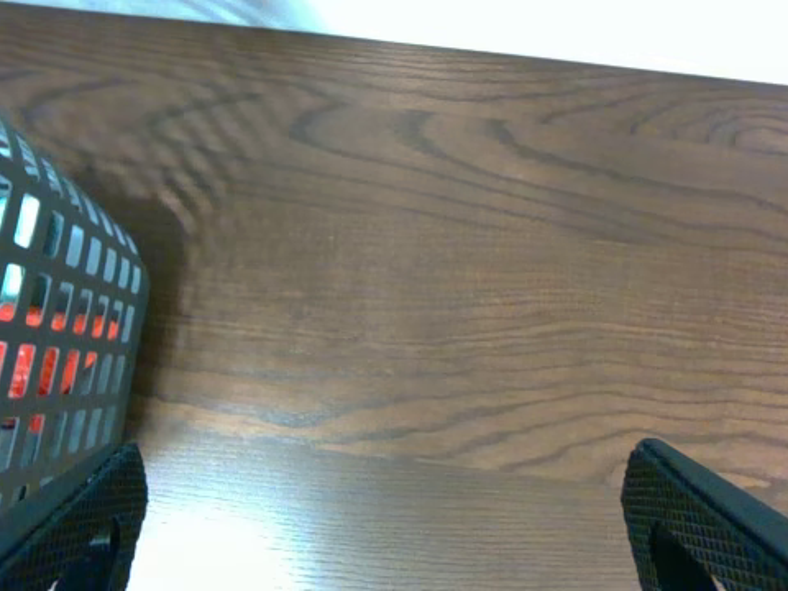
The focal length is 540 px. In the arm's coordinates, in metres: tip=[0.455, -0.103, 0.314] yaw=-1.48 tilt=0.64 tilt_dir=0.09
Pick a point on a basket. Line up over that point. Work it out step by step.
Basket: at (9, 284)
Going straight down, the gripper lands at: (390, 427)
Offset right in the picture ≈ -0.174 m
Offset up in the picture ≈ 0.068 m
Picture right, in the arm's axes = (cos(yaw), sin(yaw)) = (cos(-1.48), sin(-1.48)) = (0.091, -0.996)
Picture up, in the arm's axes = (-sin(yaw), cos(yaw)) = (0.996, 0.091)
Move = offset right · picture right + offset up · picture up = -0.174 · (0.091, -0.996) + 0.068 · (0.996, 0.091) = (0.052, 0.179) m
Goal = tip + move = (0.455, -0.103) + (0.052, 0.179) = (0.507, 0.076) m
Length of the move = √(0.052² + 0.179²) = 0.186 m
Lined up already (within 0.02 m)? 0.186 ≥ 0.02, so no
